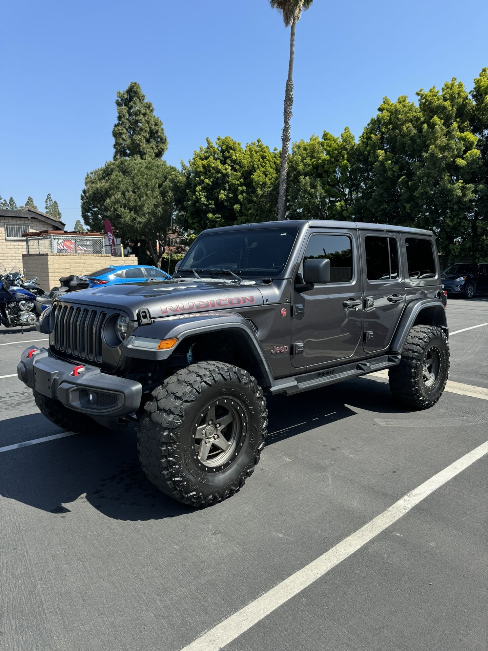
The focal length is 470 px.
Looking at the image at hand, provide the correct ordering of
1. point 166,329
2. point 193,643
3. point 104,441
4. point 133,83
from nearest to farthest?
point 193,643
point 166,329
point 104,441
point 133,83

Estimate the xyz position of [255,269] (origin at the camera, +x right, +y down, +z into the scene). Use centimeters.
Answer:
(10, -50, 421)

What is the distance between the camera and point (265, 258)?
13.8 ft

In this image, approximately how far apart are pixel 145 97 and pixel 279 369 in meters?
49.1

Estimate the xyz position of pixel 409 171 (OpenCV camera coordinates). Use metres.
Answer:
(8.21, -7.64, 23.48)

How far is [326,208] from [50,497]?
25421 millimetres

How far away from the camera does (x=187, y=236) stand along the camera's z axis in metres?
35.7

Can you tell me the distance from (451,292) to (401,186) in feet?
20.1

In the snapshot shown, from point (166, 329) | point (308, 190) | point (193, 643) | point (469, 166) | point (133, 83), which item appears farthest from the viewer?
point (133, 83)

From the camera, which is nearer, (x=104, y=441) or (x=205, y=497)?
(x=205, y=497)

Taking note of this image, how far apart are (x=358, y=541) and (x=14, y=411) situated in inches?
164

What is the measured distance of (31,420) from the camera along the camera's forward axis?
5.05 meters

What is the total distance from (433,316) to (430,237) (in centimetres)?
97

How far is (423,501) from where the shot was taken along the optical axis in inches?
130

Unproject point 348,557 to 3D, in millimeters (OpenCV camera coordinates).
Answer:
(594, 1317, 2678)

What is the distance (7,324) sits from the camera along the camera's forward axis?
1138 centimetres

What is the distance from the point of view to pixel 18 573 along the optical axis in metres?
2.57

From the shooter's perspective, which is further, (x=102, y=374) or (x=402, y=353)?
(x=402, y=353)

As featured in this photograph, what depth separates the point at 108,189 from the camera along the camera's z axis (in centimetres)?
3578

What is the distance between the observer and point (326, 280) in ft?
12.5

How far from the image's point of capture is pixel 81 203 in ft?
128

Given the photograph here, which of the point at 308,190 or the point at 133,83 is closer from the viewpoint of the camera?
the point at 308,190

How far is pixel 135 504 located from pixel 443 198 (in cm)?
2230
